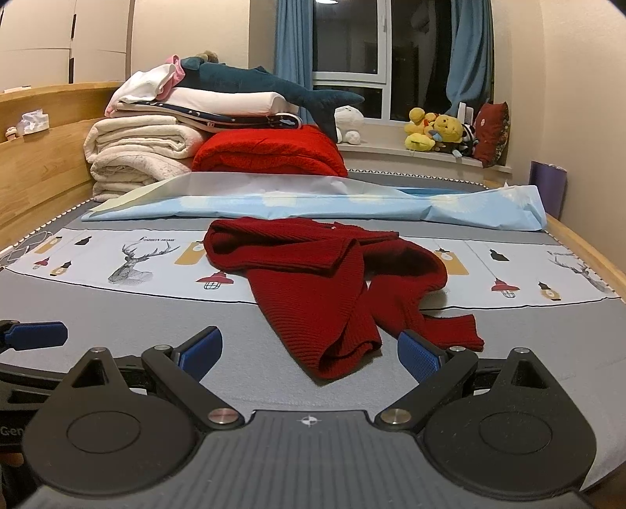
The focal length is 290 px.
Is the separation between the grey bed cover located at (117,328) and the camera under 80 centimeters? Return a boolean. True
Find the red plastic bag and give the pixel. This image doesn't seem to have a red plastic bag in it.
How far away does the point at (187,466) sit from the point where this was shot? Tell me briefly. 4.0 centimeters.
